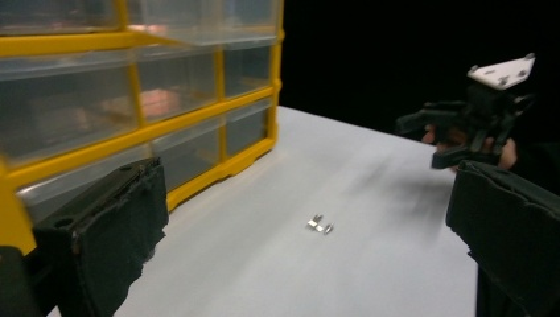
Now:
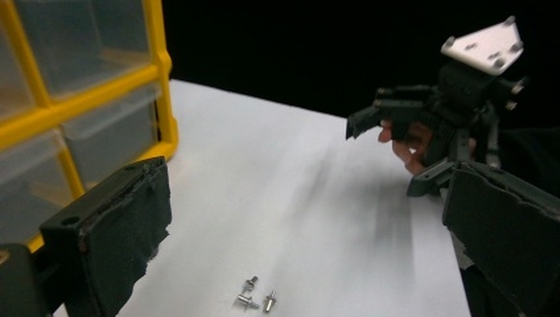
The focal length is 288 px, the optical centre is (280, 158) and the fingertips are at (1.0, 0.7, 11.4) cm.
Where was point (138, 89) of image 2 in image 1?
[259, 100]
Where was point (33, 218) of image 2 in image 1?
[190, 169]
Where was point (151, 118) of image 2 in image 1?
[262, 122]
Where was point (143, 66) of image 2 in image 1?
[264, 87]
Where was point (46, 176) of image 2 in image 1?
[210, 143]
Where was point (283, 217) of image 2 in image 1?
[343, 191]
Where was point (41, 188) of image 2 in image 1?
[201, 152]
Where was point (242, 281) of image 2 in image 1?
[312, 217]
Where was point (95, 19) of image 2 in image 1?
[241, 61]
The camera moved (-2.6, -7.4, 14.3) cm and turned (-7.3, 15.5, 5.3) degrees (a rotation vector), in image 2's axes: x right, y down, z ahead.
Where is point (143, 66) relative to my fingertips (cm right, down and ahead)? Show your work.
Match in image 1: (264, 87)
Lens distortion: small
Without the rotation = (264, 87) rotated by (7.3, -15.5, -5.3) degrees = (171, 47)
Disparity in x = 171 − 143 = 28 px
Pixels from centre = 171 − 280 = -109 px
Depth = (focal length × move right − pixels from centre × move ahead) / disparity = (288 × (-2.6) − (-109) × 14.3) / 28 = (-748.8 − (-1558.7)) / 28 = 809.9 / 28 = 28.9 cm
Right of the camera ≈ -13.9 cm
Down from the camera ≈ -9.4 cm
From the fingertips = (right, down, depth) − fingertips = (-13.9, -9.4, 28.9) − (1.0, 0.7, 11.4) = (-14.9, -10.1, 17.5) cm
If I closed now, would that point be between the fingertips? no
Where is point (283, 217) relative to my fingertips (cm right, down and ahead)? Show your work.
Match in image 1: (343, 191)
Lens distortion: small
Without the rotation = (343, 191) rotated by (7.3, -15.5, -5.3) degrees = (265, 151)
Disparity in y = 151 − 217 = -66 px
Pixels from centre = 151 − 158 = -7 px
Depth = (focal length × move down − pixels from centre × move ahead) / disparity = (288 × (-7.4) − (-7) × 14.3) / (-66) = (-2131.2 − (-100.1)) / (-66) = -2031.1 / (-66) = 30.8 cm
Right of the camera = (x − centre x) × depth / focal length = (283 − 280) × 30.8 / 288 = 0.3 cm
Down from the camera = (y − centre y) × depth / focal length = (217 − 158) × 30.8 / 288 = 6.3 cm
From the fingertips = (right, down, depth) − fingertips = (0.3, 6.3, 30.8) − (1.0, 0.7, 11.4) = (-0.7, 5.6, 19.4) cm
If I closed now, would that point be between the fingertips? no
